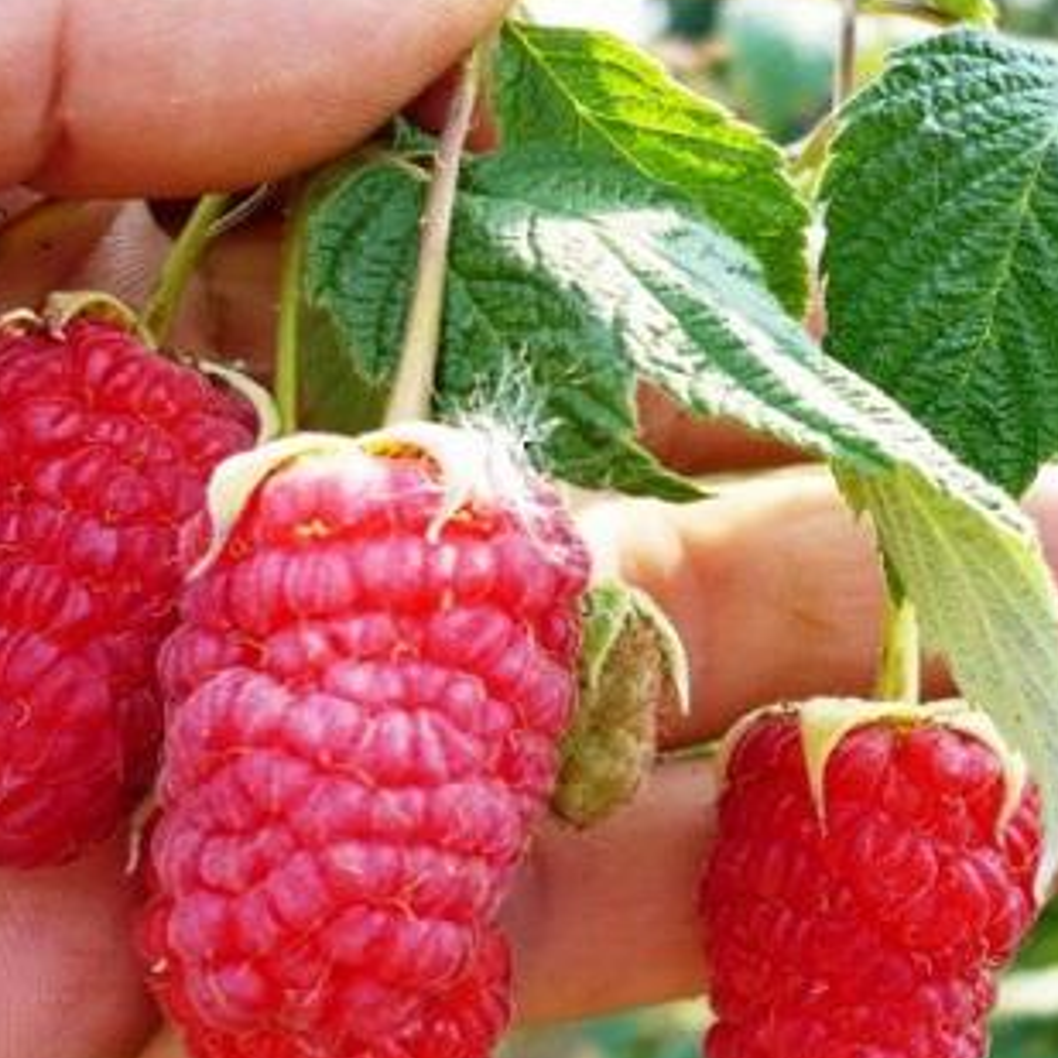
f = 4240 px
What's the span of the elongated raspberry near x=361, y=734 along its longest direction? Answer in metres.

0.040

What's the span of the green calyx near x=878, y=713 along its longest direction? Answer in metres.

0.022

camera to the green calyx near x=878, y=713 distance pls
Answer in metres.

0.320

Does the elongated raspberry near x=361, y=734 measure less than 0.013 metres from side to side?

No.

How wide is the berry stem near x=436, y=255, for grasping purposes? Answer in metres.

0.002

